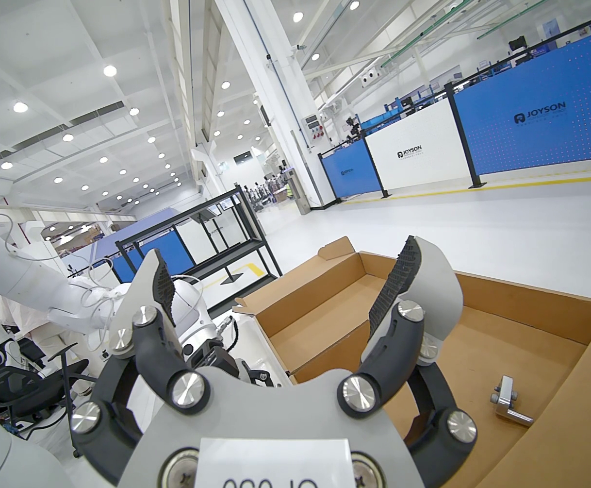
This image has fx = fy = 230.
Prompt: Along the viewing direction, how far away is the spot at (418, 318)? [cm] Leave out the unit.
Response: 8.0

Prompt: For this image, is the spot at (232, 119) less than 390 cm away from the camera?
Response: No

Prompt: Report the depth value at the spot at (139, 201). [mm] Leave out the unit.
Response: 5550

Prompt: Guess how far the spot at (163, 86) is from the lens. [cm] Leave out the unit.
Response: 410.7

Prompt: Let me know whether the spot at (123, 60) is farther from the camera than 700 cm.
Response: No

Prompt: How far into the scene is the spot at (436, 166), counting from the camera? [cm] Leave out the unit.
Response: 310.5

